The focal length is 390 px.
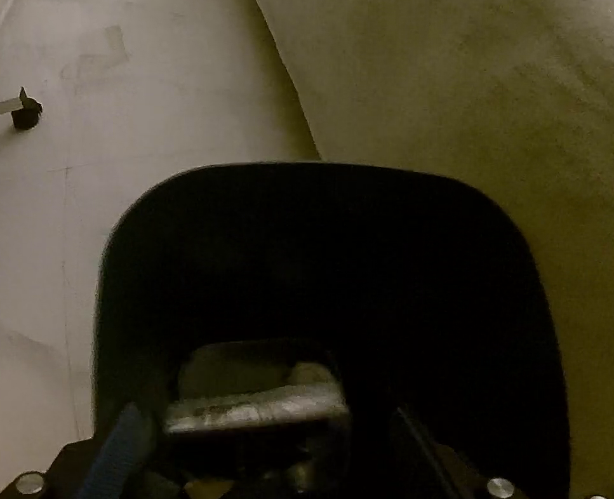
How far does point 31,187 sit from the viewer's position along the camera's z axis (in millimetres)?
415

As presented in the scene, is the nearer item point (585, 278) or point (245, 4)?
point (585, 278)

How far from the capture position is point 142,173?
465 millimetres

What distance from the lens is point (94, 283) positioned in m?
0.391

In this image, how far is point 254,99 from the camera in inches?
22.34

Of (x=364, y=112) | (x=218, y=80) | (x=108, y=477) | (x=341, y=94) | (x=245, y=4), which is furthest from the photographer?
(x=245, y=4)

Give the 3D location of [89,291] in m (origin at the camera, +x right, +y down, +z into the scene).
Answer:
(-0.242, 0.041, 0.386)

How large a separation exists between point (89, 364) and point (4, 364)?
0.357 ft

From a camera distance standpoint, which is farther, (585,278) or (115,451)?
(585,278)

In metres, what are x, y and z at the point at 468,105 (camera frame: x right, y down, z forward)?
(0.102, -0.093, 0.220)

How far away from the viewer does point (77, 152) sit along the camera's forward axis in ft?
1.490

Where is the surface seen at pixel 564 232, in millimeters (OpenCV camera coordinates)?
(132, -13, 168)

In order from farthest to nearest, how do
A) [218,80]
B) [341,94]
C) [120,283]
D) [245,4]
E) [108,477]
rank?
[245,4]
[218,80]
[341,94]
[120,283]
[108,477]

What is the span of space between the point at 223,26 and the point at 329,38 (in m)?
0.378

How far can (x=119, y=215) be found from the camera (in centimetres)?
43.3

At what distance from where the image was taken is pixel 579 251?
0.526 ft

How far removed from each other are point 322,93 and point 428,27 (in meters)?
0.182

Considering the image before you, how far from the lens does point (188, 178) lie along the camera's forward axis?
15.3 cm

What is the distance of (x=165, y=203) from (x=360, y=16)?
28.3 centimetres

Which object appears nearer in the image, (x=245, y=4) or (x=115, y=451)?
(x=115, y=451)

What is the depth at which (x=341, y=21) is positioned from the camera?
0.351 m

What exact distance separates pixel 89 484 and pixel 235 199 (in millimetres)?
132

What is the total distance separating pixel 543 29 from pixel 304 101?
1.083ft
